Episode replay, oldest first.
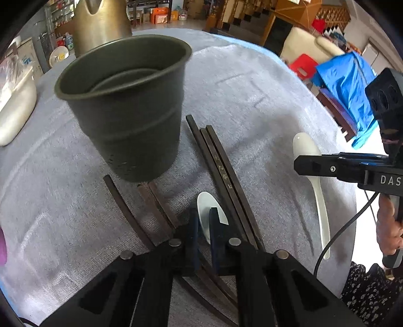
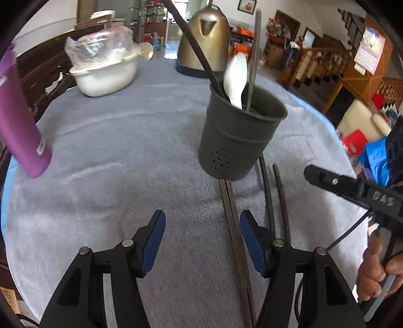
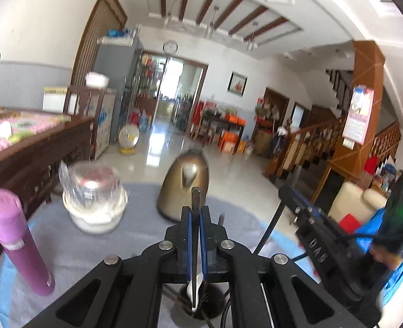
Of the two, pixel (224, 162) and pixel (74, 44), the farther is pixel (224, 162).
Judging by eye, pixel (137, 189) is 61.0 cm from the camera.
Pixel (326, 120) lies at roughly 413.2 cm from the camera.
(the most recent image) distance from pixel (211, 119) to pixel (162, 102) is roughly 150.9 cm
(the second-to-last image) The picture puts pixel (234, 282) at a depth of 12.4 cm.
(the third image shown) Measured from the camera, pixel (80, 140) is 60.7 cm away.
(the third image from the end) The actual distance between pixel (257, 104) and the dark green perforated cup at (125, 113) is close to 20.0 cm.
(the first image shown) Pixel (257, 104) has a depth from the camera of 20.1 cm.
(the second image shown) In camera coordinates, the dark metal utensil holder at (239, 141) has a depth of 13.6 cm.
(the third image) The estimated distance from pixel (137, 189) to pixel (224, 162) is 274.0 cm.
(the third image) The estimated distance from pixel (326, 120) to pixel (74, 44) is 604.1 cm.
